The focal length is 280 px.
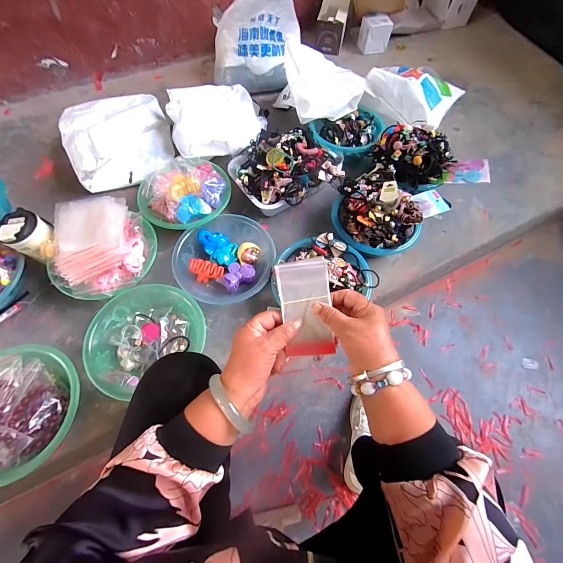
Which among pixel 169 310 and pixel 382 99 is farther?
pixel 382 99

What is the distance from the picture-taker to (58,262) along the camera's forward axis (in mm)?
576

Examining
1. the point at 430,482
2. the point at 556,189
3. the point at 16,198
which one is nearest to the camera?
the point at 430,482

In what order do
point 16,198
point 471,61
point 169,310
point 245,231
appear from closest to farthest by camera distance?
1. point 169,310
2. point 245,231
3. point 16,198
4. point 471,61

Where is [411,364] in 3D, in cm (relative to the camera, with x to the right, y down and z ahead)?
(39.4, 25.1, 85.0)

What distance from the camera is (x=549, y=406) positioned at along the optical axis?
2.601 feet

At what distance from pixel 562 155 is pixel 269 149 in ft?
3.385

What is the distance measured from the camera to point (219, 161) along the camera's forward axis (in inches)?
33.73

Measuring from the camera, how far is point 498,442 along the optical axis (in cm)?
74.1

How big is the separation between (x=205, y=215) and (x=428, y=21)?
142.5 centimetres

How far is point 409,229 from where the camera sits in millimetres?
715

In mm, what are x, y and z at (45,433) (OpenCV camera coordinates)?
(-453, 292, 538)

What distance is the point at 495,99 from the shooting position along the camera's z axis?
109.2cm

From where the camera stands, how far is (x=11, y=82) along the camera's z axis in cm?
96.3

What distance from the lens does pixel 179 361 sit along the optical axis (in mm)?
417

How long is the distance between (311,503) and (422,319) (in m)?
0.609

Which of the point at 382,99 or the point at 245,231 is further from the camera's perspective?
the point at 382,99

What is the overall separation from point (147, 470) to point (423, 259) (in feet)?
2.460

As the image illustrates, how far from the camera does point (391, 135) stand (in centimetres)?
77.2

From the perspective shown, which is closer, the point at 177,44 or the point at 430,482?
the point at 430,482

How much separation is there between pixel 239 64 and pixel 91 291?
0.892 metres

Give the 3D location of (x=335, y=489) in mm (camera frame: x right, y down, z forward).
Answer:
(131, 507, 683)

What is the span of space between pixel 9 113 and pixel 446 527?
1550mm
